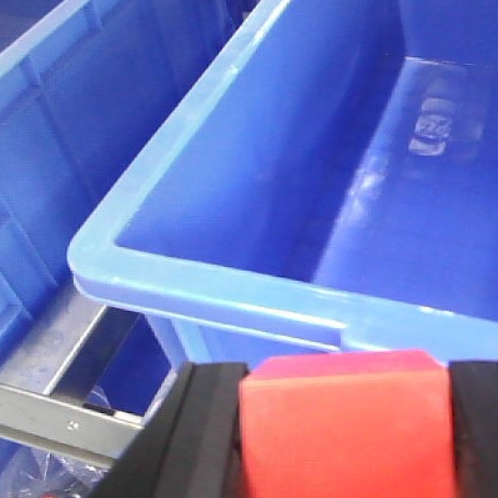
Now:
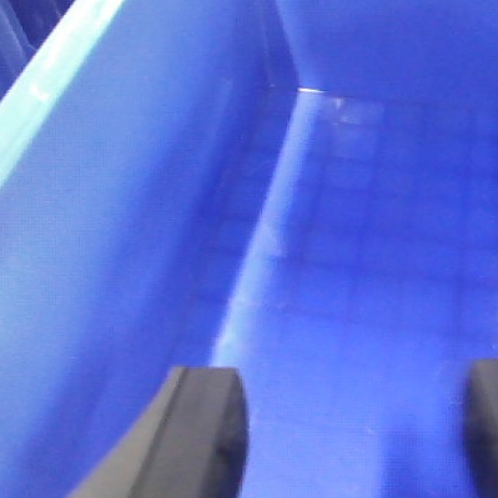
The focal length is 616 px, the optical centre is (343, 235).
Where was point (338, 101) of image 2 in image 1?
[434, 64]
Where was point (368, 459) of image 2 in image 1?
[447, 257]
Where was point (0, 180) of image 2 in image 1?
[276, 17]
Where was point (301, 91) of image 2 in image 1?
[406, 59]
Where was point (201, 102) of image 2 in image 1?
[348, 39]
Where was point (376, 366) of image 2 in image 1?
[454, 211]
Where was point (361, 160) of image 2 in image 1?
[448, 100]
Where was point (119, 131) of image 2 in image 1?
[314, 27]
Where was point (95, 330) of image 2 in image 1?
[291, 139]
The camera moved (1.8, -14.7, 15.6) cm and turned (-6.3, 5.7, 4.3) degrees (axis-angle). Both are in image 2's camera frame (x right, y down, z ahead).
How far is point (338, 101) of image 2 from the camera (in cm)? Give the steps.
Match in image 1: (434, 64)
Lens distortion: small
With the camera's turn undone = (434, 64) rotated by (6.3, -5.7, -4.3) degrees = (358, -14)
Shift in y = -14 − 101 = -115 px
Pixels from centre = -14 − 235 = -249 px
Depth = (focal length × move down − pixels from centre × move ahead) ÷ shift = (616 × (-14.7) − (-249) × 15.6) ÷ (-115) = (-9055.2 − (-3884.4)) ÷ (-115) = -5170.8 ÷ (-115) = 45.0 cm
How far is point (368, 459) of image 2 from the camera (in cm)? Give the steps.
Match in image 1: (447, 257)
Lens distortion: small
With the camera's turn undone = (447, 257) rotated by (6.3, -5.7, -4.3) degrees = (384, 184)
Shift in y = 184 − 459 = -275 px
Pixels from centre = 184 − 235 = -51 px
Depth = (focal length × move down − pixels from centre × move ahead) ÷ shift = (616 × (-14.7) − (-51) × 15.6) ÷ (-275) = (-9055.2 − (-795.6)) ÷ (-275) = -8259.6 ÷ (-275) = 30.0 cm
